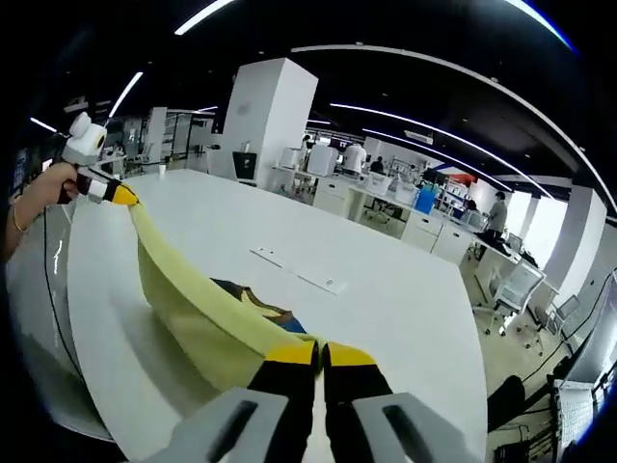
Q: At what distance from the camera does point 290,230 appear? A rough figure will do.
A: Point 290,230 sits about 0.8 m away.
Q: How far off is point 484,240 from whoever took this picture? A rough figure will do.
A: Approximately 1.9 m.
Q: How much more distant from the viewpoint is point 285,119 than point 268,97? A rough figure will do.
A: My estimate is 0.4 m.
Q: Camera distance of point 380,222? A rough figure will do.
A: I'd estimate 4.1 m.
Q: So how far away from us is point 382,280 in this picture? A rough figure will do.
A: Approximately 0.6 m.
